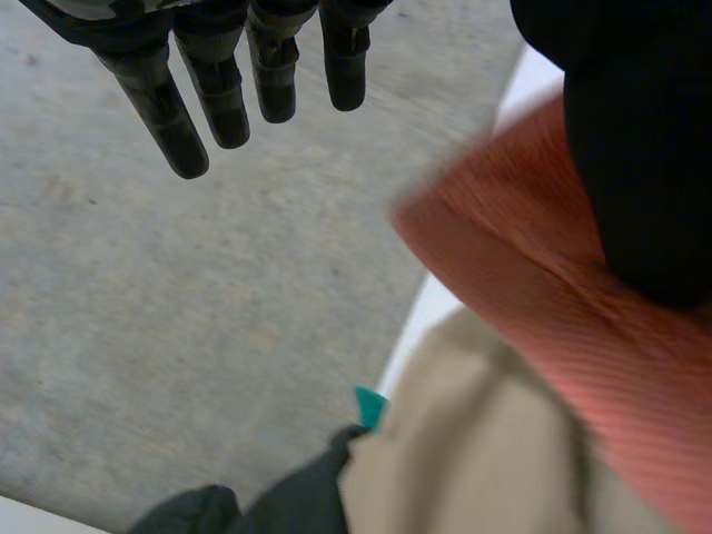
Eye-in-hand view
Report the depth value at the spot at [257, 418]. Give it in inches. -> approximately 19.7 in
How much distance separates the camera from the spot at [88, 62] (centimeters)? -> approximately 46.9 cm
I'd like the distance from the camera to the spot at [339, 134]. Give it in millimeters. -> approximately 504 mm
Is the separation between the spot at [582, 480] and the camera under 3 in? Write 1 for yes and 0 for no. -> 0
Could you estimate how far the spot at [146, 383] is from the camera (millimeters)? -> approximately 484 mm
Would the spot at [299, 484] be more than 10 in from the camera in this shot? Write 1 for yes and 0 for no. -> 0
